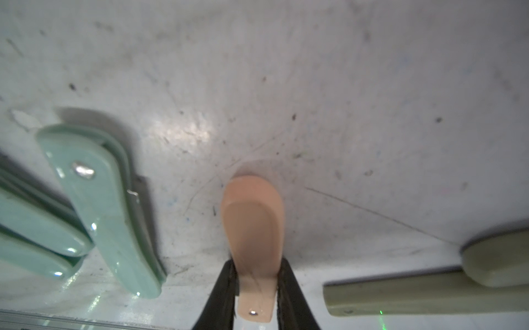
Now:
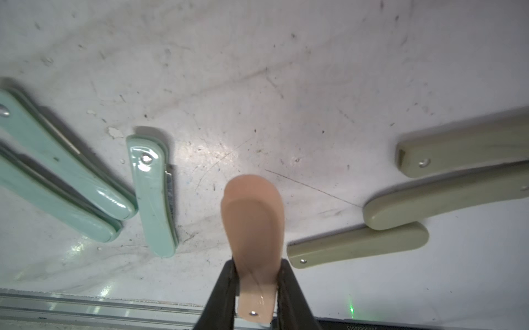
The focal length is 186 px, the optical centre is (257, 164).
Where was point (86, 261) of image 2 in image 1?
[51, 287]
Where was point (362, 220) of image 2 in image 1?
[455, 263]
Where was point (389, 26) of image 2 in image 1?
out of view
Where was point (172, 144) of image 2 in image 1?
[135, 142]
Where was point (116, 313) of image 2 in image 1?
out of view
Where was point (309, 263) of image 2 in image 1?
[357, 313]
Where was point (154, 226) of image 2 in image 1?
[123, 264]
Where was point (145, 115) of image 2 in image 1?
[72, 86]
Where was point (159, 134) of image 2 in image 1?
[106, 123]
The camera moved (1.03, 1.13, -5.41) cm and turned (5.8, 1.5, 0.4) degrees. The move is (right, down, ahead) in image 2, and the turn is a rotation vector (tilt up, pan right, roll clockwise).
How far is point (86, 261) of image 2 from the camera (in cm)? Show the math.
In image 1: (51, 287)
Lens distortion: small, but non-square pixels can throw off triangulation
Depth by eye ≈ 17.4 cm
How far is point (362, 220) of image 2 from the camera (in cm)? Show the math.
In image 1: (455, 263)
Lens distortion: small, but non-square pixels can throw off triangulation
Depth by eye ≈ 13.7 cm
